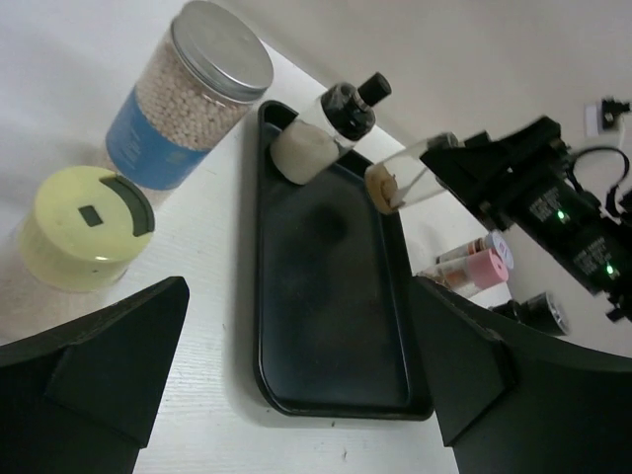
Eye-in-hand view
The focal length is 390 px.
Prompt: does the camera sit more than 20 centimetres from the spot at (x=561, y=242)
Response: Yes

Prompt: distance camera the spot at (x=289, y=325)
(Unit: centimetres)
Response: 34.9

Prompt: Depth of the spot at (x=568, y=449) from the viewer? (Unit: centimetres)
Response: 6.1

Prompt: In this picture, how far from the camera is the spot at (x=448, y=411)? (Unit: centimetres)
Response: 10.8

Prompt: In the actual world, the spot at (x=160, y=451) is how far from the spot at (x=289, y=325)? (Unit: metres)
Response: 0.146

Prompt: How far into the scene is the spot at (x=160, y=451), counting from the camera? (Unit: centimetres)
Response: 23.5

